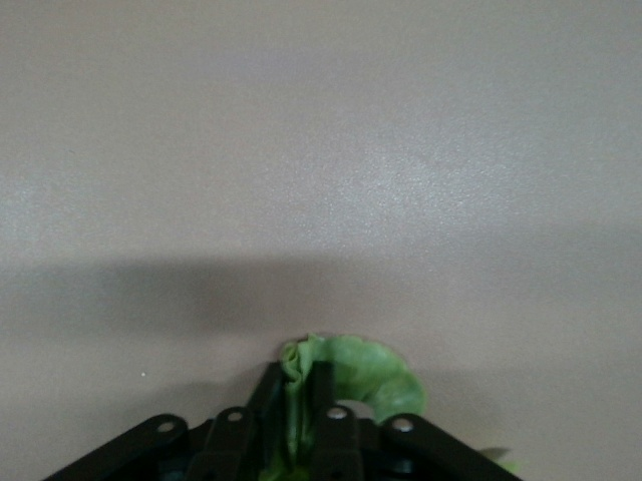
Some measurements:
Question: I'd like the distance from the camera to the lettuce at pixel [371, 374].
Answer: About 14.3cm from the camera.

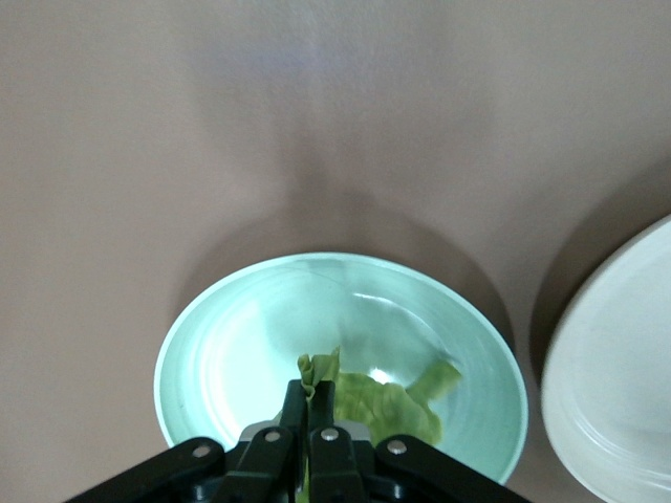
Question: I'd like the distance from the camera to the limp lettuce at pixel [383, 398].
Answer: About 17.4cm from the camera.

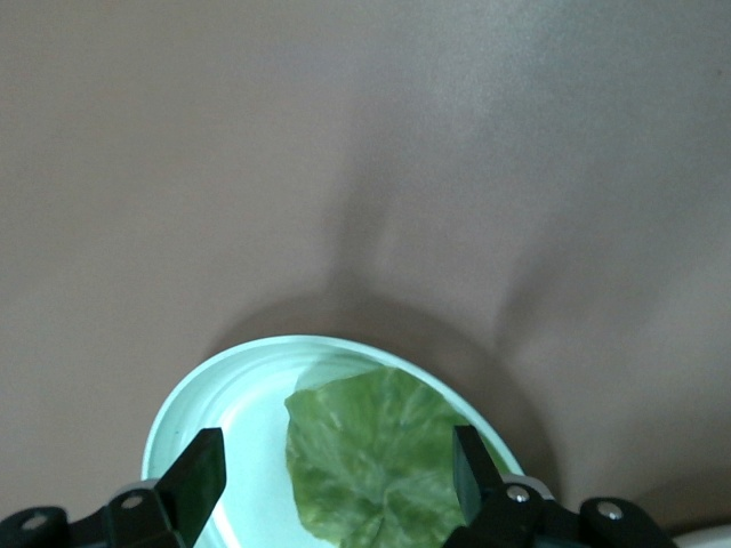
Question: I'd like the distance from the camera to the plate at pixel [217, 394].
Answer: About 21.2cm from the camera.

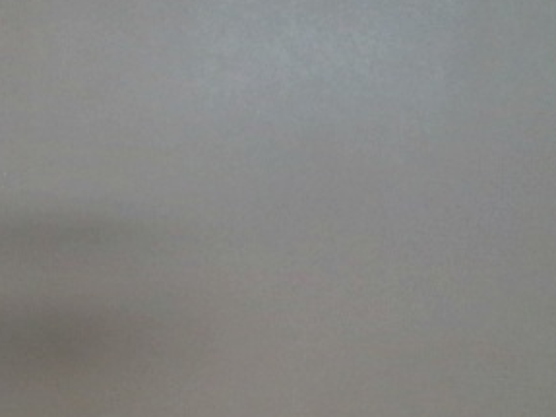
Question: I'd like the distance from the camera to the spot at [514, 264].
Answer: About 65.4cm from the camera.

